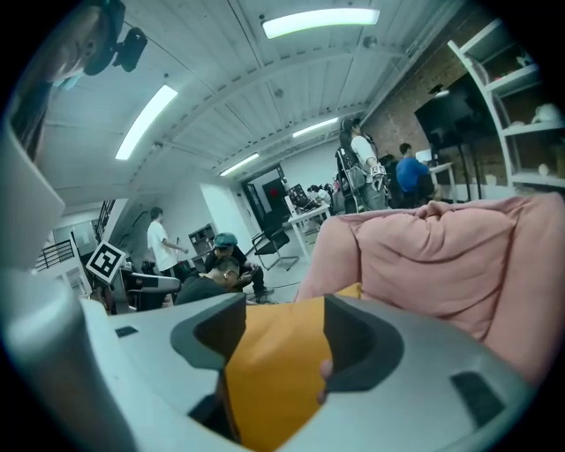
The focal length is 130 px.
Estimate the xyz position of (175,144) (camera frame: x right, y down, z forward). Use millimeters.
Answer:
(-1904, -1486, 1694)

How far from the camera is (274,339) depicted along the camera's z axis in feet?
0.707

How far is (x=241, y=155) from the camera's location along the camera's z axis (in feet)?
10.864

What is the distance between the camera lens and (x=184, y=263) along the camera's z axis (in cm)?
332.2

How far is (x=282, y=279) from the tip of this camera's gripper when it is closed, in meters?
1.875

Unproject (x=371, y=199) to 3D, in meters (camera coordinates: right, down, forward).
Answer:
(0.781, -0.272, 1.056)

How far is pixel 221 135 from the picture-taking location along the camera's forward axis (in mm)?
2285

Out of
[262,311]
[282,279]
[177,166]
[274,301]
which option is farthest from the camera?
[177,166]

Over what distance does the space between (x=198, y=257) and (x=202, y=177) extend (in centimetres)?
214.1

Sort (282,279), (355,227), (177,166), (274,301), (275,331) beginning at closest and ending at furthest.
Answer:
1. (275,331)
2. (355,227)
3. (274,301)
4. (282,279)
5. (177,166)

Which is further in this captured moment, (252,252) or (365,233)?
(252,252)

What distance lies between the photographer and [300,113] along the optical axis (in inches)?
98.89

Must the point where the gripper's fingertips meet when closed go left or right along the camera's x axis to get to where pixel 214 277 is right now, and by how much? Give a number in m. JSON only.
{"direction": "left", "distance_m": 0.460}

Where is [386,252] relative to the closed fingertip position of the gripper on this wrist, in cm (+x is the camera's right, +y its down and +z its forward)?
(25.3, 0.2, 16.6)

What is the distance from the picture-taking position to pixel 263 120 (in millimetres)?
2366

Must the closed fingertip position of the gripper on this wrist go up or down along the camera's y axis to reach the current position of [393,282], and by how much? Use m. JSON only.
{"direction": "down", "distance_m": 0.073}

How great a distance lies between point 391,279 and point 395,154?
3.848 m

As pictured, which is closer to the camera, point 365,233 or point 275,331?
point 275,331

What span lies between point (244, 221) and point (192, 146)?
2906mm

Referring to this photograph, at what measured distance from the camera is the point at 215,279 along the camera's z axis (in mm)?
801

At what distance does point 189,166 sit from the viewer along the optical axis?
2.742 meters

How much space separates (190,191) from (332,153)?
4.748m

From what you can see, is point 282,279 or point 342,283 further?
point 282,279

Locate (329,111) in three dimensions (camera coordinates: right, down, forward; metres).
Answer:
(1.181, -3.063, 2.687)

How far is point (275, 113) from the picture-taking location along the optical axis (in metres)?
2.267

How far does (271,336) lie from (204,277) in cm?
72.6

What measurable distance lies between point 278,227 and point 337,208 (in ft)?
3.596
